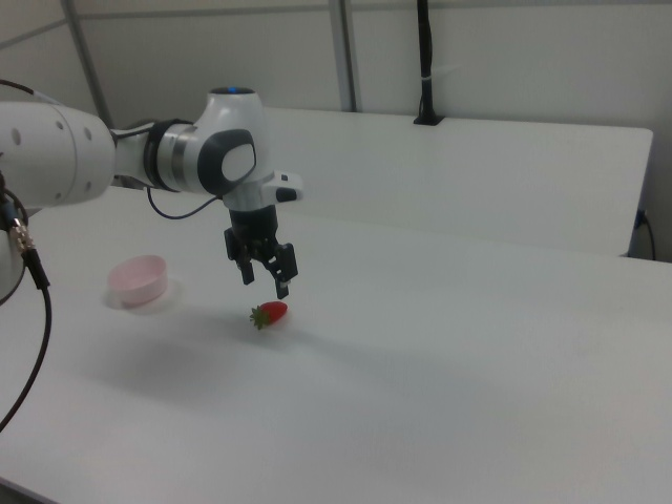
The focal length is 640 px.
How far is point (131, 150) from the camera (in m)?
0.889
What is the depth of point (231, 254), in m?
1.111
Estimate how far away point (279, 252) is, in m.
1.014
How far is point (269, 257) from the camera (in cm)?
105.0
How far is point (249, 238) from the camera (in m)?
1.019
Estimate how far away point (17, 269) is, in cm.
56.3
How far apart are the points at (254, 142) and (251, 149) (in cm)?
3.0
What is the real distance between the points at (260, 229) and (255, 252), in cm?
5.0
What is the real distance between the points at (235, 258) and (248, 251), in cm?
5.4
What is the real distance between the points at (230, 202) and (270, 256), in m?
0.118
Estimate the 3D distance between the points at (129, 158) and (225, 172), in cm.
13.6
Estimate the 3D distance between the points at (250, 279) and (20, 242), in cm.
58.2
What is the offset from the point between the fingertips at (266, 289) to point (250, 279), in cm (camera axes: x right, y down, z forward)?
-3.0, -1.5, 2.2
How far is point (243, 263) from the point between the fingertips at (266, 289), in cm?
6.1
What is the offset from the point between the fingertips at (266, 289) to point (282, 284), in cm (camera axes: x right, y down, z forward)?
3.3, -1.2, -5.1
